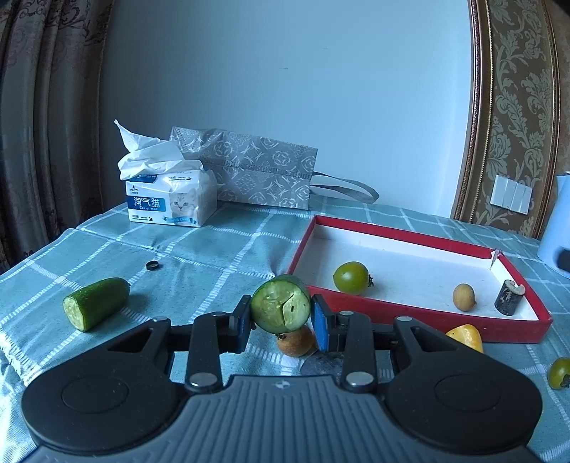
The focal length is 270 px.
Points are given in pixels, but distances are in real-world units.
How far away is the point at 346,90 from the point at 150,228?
622 mm

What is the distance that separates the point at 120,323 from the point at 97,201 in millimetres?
927

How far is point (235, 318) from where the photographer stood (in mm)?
106

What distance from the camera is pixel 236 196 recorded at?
473 mm

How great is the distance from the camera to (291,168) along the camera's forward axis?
0.476 metres

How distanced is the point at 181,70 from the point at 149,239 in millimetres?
665

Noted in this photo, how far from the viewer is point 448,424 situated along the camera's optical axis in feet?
0.125

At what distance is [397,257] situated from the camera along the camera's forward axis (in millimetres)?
352

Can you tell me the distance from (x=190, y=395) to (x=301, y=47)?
2.685ft

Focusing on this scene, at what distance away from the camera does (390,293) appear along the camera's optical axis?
10.77 inches

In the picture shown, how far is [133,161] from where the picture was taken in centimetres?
35.9

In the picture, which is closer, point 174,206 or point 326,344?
point 326,344

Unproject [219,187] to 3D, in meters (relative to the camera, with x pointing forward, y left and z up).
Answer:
(0.470, 0.113, 0.092)

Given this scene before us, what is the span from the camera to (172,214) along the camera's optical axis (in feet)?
1.229

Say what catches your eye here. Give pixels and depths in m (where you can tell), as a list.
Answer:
- worktop [214, 249]: 0.329 m
- tray [392, 313]
- green tomato [352, 277]: 0.249 m

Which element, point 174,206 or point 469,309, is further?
point 174,206

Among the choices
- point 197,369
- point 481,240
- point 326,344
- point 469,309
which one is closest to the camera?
point 197,369

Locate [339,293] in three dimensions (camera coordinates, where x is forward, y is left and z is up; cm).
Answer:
(21.3, -4.7, -4.6)
